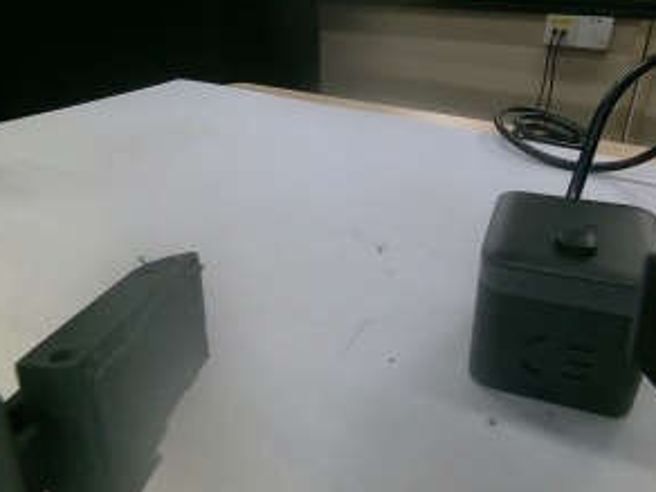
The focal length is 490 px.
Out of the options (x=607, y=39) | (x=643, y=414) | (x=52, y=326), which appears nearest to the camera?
(x=643, y=414)

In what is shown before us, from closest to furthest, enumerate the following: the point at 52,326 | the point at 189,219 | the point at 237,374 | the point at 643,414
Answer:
1. the point at 643,414
2. the point at 237,374
3. the point at 52,326
4. the point at 189,219

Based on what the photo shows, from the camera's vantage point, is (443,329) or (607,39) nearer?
(443,329)

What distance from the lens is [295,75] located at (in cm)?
142.8

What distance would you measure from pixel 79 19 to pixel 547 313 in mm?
1069

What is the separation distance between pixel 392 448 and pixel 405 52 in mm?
1528

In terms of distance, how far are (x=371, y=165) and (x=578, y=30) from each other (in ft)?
3.780

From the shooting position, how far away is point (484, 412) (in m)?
0.172

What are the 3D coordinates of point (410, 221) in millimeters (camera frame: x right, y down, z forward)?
(51, -15, 298)

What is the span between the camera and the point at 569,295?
0.483ft

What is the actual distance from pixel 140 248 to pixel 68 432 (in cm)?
24.0

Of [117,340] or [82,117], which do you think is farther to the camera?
[82,117]

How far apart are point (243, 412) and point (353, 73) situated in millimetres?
1615

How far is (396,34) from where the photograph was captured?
1.507 m

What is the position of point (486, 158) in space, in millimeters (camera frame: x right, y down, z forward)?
(126, -69, 376)

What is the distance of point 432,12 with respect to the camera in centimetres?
141.2

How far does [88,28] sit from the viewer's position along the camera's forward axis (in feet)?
3.196

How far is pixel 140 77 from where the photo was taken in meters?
1.075

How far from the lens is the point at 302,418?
0.177 metres

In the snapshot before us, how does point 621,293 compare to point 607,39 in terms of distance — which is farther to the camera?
point 607,39

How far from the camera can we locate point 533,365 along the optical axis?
0.544 ft

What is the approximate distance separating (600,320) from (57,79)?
105.9cm

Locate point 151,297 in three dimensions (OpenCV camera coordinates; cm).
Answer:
(-2.7, 0.8, 7.9)
